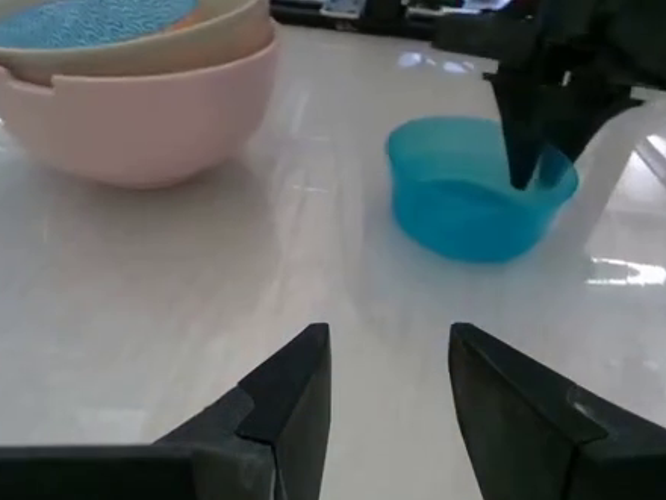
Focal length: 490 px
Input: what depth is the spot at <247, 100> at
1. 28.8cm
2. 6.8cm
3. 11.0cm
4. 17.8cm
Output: 1
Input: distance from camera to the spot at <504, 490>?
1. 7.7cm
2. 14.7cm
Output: 1
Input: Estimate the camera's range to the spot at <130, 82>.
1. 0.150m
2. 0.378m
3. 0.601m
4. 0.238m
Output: 4
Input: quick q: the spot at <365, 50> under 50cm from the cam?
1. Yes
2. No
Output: 2
